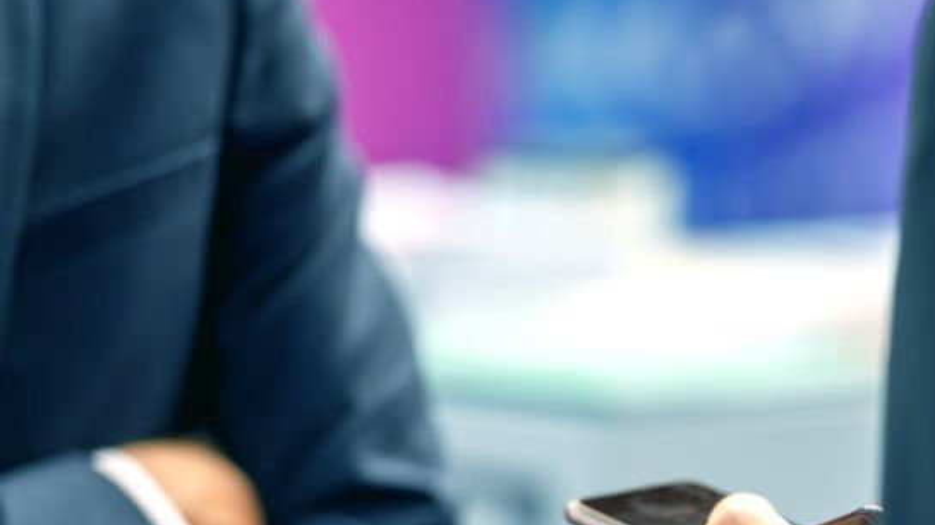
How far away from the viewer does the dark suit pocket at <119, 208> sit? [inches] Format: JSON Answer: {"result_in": 63.6}
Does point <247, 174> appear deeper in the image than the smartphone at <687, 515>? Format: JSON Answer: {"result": true}
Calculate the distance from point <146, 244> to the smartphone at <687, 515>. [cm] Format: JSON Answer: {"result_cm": 37.8}
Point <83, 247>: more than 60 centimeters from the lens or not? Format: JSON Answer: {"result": true}
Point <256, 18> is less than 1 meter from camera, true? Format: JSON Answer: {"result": false}
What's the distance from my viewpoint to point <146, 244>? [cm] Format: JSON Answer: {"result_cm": 162.7}
